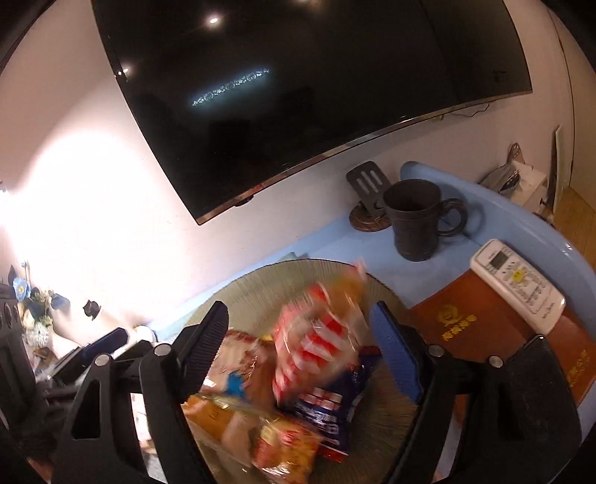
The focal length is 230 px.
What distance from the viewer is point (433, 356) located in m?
0.063

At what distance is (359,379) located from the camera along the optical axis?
167 mm

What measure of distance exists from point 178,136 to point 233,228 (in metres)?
0.207

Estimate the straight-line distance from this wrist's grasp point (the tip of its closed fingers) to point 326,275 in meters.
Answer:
0.109

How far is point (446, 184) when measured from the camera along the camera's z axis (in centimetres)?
27.3

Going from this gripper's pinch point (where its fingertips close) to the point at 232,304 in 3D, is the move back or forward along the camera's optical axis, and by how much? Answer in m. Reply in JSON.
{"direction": "forward", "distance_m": 0.142}

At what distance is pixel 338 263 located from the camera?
0.751ft

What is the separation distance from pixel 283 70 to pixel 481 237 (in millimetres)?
322

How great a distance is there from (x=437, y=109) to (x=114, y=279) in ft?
2.136

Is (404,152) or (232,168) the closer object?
(232,168)

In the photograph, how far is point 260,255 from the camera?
426 mm

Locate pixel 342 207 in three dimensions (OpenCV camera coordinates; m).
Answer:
(0.084, -0.072, 0.428)

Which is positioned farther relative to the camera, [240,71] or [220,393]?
[240,71]

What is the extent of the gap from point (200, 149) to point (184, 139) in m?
0.023

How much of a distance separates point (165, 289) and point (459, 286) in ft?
1.596

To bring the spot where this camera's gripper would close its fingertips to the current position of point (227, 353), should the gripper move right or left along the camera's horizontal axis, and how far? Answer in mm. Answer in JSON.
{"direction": "left", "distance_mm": 63}

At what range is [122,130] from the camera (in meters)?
0.244

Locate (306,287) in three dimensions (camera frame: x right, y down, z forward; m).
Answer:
(0.009, 0.046, 0.249)

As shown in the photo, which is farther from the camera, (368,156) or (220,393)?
(368,156)

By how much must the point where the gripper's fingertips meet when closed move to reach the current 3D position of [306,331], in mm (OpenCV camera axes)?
(4, 20, 14)

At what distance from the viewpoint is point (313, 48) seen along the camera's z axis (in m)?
0.183

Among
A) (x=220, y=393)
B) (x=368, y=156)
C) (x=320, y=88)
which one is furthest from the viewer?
(x=368, y=156)

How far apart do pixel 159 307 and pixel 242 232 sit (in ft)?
0.832

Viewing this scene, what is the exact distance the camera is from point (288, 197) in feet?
1.276

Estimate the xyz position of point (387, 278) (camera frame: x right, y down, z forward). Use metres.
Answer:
(0.120, 0.044, 0.292)

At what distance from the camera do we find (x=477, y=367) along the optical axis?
55 millimetres

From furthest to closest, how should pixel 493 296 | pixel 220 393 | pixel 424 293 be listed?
pixel 424 293 → pixel 493 296 → pixel 220 393
